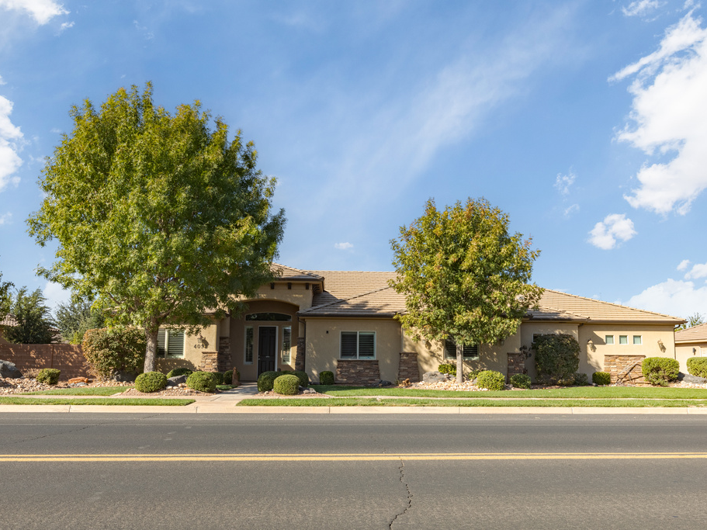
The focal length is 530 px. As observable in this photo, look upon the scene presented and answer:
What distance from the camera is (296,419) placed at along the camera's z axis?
37.6ft

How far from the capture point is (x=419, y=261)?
20.7 metres

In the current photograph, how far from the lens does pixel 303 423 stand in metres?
10.7

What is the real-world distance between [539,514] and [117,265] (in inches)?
582

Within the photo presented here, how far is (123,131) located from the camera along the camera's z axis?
60.6ft

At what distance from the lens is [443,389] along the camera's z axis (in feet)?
64.5

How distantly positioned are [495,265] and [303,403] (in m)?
9.74

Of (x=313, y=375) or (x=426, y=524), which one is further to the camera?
(x=313, y=375)

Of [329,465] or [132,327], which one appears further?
[132,327]

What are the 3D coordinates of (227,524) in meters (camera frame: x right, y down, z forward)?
(-1.05, 2.17, 4.44)

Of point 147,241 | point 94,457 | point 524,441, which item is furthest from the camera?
point 147,241

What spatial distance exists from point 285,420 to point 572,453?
19.4ft

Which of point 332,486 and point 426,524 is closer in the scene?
point 426,524

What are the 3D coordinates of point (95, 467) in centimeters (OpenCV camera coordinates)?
(-309, 243, 640)

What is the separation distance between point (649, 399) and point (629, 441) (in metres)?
8.67

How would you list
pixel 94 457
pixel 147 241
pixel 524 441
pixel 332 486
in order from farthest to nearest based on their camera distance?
pixel 147 241, pixel 524 441, pixel 94 457, pixel 332 486

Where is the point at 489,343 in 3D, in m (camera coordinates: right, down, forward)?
(5.57, 3.21, 21.79)

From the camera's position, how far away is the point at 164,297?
18059 millimetres

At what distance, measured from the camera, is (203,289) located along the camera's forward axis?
57.3ft

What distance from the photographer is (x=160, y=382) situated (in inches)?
672

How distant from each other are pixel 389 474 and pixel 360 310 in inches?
676

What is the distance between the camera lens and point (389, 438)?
8.71m

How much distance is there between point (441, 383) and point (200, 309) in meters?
9.62
